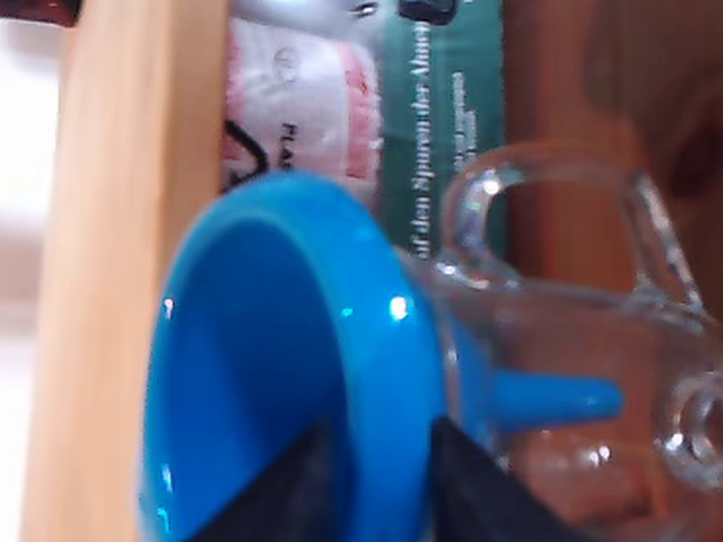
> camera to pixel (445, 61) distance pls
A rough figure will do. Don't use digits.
Three hundred nineteen millimetres.
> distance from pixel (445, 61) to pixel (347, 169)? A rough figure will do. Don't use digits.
Fifty-eight millimetres.
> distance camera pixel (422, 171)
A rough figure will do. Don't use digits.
Three hundred eight millimetres.
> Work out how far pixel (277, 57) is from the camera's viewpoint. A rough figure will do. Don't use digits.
Two hundred ninety-four millimetres.
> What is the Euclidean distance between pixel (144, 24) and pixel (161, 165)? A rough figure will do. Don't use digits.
Sixty-two millimetres.
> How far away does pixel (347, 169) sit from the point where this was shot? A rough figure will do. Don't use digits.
Two hundred ninety-nine millimetres.
